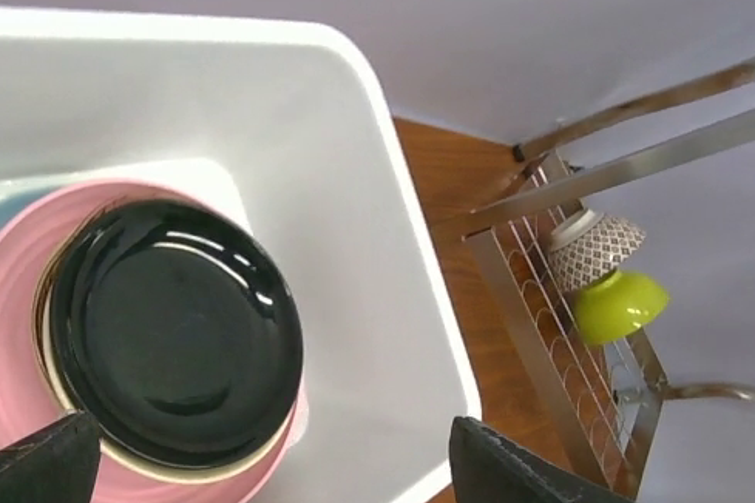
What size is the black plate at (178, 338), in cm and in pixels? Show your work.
Actual size ≈ 14.6 cm
Edge pixels: (176, 202), (176, 466)
Size in pixels = 466 - 202 = 264 px
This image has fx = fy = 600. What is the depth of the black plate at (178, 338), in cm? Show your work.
Depth = focal length × actual size / size in pixels = 600 × 14.6 / 264 = 33.2 cm
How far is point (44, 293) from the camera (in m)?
0.29
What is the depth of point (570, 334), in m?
0.77
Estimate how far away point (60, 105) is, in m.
0.30
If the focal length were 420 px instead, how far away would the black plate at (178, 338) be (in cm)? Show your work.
Depth = focal length × actual size / size in pixels = 420 × 14.6 / 264 = 23.2 cm
